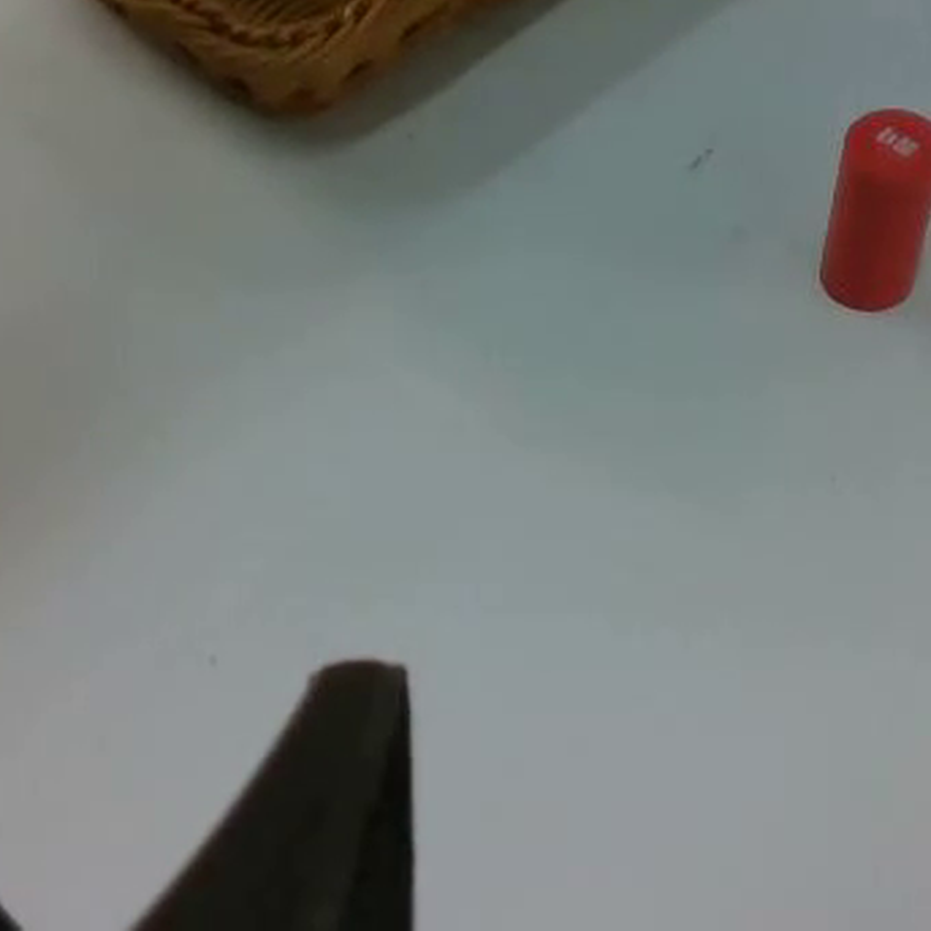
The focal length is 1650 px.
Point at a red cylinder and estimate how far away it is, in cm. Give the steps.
Location: (894, 150)
Edge pixels: (855, 309), (904, 111)
Apparent size = √((904 - 855)² + (309 - 111)²) = 204 px
Actual size ≈ 6.3 cm
Distance from the camera = focal length × actual size / apparent size = 1650 × 6.3 / 204 = 51.0 cm
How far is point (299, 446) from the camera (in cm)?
47.7
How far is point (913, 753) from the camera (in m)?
0.41
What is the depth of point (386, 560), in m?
0.45
